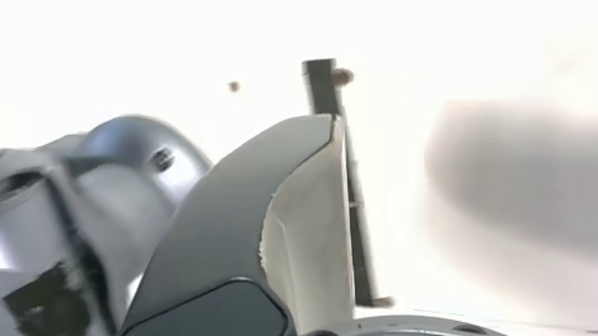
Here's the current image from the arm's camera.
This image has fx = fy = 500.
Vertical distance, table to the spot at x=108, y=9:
0.000 metres
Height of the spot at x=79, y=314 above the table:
0.095 metres
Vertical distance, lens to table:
0.227 metres
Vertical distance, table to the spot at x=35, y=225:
0.094 metres
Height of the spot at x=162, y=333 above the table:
0.186 metres
